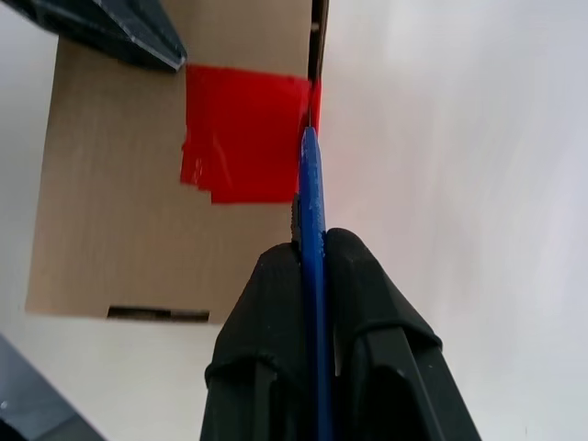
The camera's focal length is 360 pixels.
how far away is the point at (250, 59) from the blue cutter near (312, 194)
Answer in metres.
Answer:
0.057 m
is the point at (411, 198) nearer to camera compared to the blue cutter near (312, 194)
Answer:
no
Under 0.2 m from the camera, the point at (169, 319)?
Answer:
yes
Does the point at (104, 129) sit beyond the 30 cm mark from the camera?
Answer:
no
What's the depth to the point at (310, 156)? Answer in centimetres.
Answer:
9.9 cm
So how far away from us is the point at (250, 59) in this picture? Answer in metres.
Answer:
0.119 m
